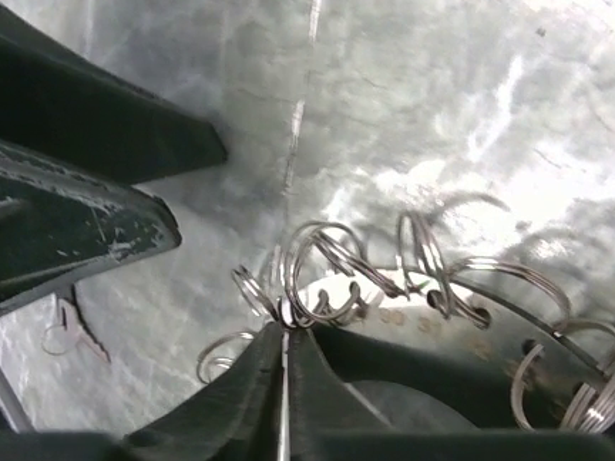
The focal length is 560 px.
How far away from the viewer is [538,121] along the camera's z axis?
9.9 centimetres

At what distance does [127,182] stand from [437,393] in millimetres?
115

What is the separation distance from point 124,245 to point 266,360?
0.161ft

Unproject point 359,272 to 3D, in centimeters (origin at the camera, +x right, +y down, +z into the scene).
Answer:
(1.3, 1.0, 13.6)

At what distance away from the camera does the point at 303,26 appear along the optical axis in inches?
5.41

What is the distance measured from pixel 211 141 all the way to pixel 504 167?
0.091m

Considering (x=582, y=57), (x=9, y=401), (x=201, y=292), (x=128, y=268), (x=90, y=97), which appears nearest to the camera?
(x=582, y=57)

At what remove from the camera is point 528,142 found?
100mm

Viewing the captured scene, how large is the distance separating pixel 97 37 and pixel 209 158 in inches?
3.62

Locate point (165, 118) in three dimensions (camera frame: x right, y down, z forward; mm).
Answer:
(-41, -32, 163)

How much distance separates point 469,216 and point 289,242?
5.7 cm

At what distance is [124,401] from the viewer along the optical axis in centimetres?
26.8

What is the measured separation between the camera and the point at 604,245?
0.093 meters

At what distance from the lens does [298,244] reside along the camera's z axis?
151 millimetres

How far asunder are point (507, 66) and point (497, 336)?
5.1 centimetres

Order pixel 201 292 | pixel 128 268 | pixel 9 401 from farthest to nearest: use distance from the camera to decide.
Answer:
1. pixel 9 401
2. pixel 128 268
3. pixel 201 292

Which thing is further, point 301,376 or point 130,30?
point 130,30

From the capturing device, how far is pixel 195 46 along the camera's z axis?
0.567 ft

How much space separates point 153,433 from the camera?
0.076 meters

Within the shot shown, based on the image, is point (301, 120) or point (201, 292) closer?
point (301, 120)

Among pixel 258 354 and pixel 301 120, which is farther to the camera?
pixel 301 120

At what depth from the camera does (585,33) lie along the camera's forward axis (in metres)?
0.091

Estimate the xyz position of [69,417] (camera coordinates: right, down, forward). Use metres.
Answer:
(-0.152, 0.119, 0.347)
